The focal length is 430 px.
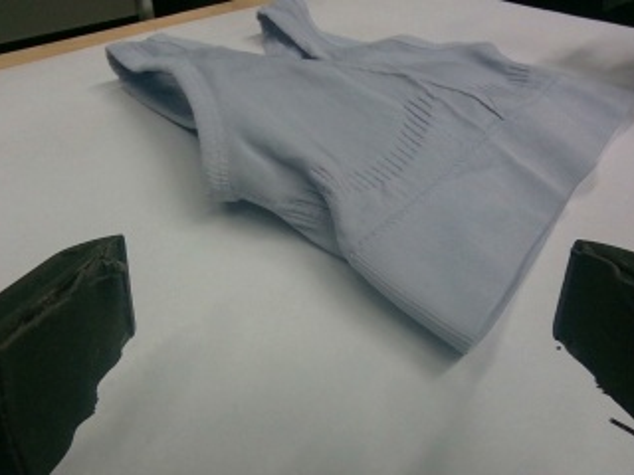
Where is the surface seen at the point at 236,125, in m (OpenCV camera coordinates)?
(-0.040, -0.055, 0.211)

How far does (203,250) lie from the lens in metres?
0.202

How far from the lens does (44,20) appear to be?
1549 mm

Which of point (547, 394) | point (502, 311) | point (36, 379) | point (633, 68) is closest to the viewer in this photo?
point (36, 379)

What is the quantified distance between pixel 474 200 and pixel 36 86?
332 millimetres

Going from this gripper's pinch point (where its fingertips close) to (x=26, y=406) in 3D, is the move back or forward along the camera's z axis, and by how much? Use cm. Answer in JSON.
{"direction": "back", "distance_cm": 5.5}

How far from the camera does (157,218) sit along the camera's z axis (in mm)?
217

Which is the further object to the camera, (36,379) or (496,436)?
(496,436)

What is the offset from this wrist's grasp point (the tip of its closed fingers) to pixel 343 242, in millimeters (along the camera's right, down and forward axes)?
(5, -4, 68)

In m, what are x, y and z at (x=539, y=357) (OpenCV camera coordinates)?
(0.087, 0.047, 0.171)

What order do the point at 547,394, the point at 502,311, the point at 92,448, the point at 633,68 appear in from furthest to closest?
the point at 633,68 → the point at 502,311 → the point at 547,394 → the point at 92,448

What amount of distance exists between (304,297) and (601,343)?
0.121 meters

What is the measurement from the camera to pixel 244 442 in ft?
0.456

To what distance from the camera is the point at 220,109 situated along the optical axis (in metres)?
0.217

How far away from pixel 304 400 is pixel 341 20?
44.5 cm

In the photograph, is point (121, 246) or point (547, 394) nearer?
point (121, 246)

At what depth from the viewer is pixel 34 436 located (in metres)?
0.059

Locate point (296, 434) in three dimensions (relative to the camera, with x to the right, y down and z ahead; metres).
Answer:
(-0.007, 0.065, 0.142)

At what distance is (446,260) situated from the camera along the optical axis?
186 mm

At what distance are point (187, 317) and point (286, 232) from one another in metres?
0.066

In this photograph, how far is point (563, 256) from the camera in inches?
8.43

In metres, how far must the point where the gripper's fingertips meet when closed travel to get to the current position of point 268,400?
0.067

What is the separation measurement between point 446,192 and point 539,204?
0.058m

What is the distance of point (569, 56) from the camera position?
427 millimetres

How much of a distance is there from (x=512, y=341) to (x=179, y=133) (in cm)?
22.9

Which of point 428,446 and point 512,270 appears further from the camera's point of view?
point 512,270

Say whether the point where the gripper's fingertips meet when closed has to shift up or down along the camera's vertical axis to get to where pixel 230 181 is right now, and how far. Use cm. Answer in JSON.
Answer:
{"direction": "up", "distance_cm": 3.3}
